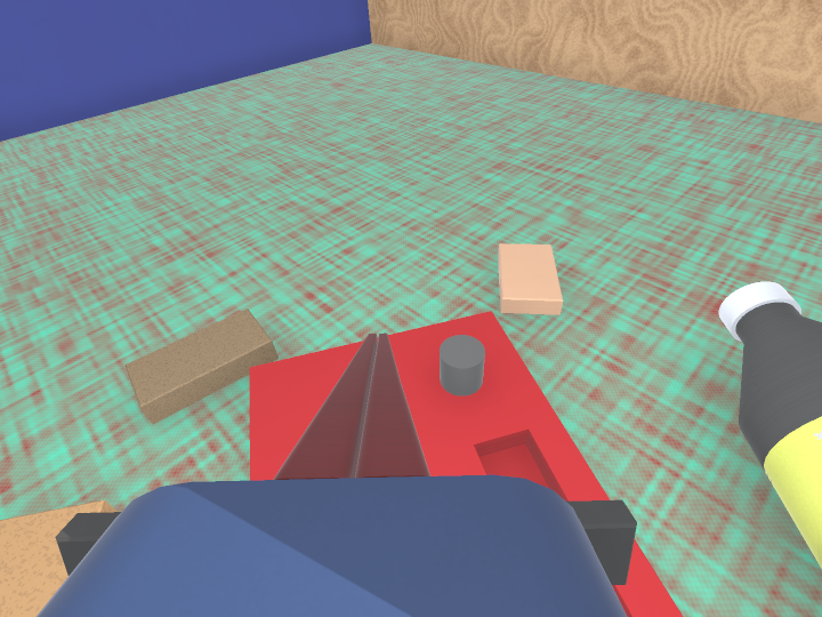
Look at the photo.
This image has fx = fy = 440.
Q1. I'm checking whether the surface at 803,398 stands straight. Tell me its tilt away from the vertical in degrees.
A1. 34°

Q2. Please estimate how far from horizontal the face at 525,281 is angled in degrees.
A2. 0°

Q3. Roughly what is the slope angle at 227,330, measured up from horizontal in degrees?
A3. 0°

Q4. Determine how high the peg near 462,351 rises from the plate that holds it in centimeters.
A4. 2 cm

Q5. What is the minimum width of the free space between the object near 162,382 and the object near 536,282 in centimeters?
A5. 14 cm

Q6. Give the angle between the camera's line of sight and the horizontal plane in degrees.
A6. 42°

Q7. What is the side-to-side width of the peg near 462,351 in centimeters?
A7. 2 cm

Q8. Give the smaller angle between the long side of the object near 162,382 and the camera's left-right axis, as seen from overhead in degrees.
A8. 37°

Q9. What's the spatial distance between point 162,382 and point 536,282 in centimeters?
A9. 22 cm

